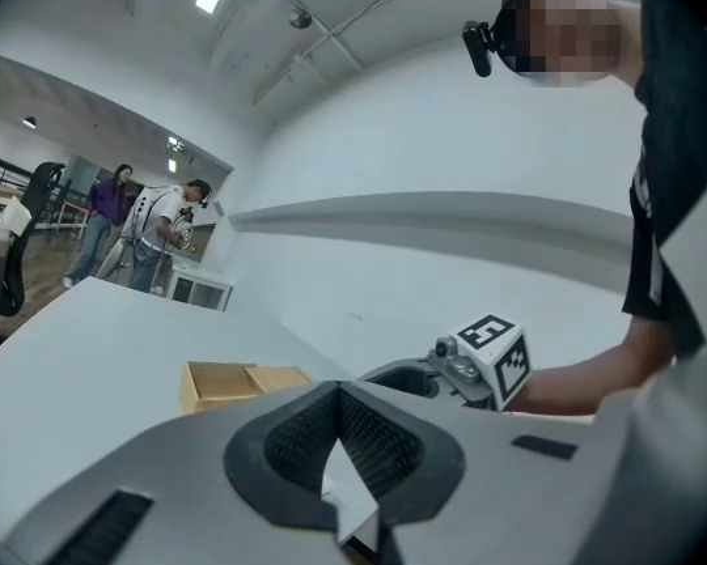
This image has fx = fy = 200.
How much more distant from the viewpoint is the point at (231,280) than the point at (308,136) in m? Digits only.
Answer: 0.46
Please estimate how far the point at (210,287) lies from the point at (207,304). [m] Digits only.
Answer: 0.23
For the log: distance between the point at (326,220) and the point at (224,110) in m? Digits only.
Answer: 2.55
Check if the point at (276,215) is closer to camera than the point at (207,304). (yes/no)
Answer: yes
